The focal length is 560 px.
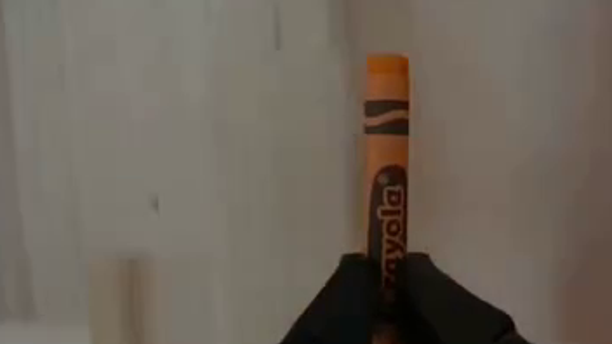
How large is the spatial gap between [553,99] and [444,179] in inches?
1.58

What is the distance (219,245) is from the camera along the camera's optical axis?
0.602 feet

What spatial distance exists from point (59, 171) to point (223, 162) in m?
0.055

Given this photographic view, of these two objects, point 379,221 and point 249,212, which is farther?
point 249,212

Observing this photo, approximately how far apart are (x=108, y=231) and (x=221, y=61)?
0.067m

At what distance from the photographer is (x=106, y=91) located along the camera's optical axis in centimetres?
18.3

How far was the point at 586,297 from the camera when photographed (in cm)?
16.8

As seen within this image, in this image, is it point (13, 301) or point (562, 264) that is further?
point (13, 301)

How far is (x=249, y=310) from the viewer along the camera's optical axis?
0.185m

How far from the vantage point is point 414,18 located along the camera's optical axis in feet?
0.548

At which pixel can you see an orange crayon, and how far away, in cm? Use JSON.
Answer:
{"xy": [388, 146], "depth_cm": 10.4}

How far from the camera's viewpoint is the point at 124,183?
18.6cm

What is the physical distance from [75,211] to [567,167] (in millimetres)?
157

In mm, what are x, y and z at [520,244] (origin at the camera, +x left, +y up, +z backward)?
(-67, -22, -170)

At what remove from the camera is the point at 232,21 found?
0.175 metres

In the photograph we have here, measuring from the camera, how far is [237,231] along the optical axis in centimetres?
18.2

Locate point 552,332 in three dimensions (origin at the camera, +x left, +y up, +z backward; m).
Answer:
(-0.078, -0.051, -0.171)
